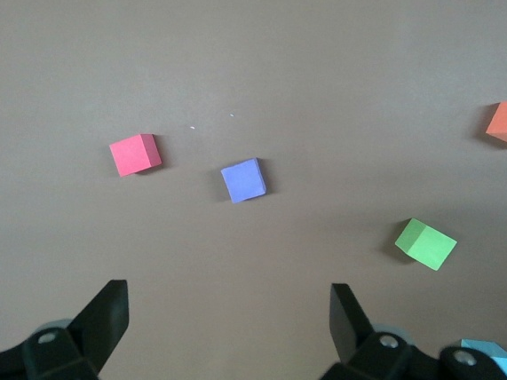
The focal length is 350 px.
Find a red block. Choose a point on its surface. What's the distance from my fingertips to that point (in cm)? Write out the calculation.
Where the fingertips would meet: at (229, 300), depth ≈ 16.4 cm
Red block: at (135, 154), depth ≈ 59.3 cm
Forward = object depth - fingertip depth = 59.3 - 16.4 = 42.9 cm
Right of the fingertips ≈ -19.0 cm
Down from the fingertips ≈ -9.0 cm
Straight-line distance = √(forward² + right² + down²) = √(42.9² + (-19.0)² + (-9.0)²) = 47.8 cm
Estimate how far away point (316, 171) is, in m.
0.64
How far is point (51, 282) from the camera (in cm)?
69.3
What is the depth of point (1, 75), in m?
0.66
